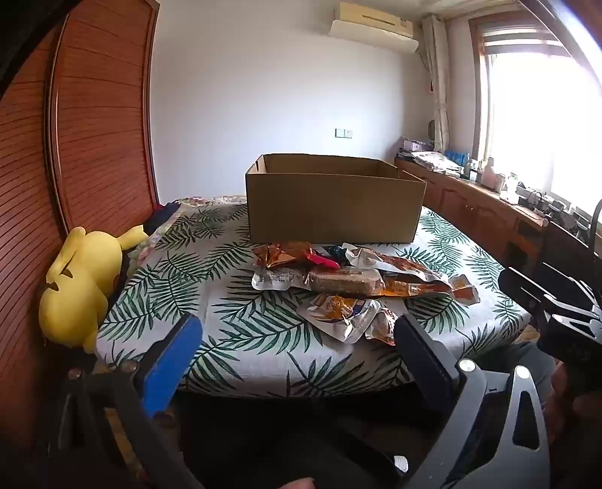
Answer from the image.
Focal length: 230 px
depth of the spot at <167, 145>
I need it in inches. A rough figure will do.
I'd estimate 72 in.
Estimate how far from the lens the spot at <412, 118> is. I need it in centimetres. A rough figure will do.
195 cm.
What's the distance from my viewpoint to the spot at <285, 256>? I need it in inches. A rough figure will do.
Around 12 in.
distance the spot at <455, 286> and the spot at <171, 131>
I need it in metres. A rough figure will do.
2.38 m or so.
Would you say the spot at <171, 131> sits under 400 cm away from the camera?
yes
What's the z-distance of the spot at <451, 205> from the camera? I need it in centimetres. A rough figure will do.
Depth: 144 cm.
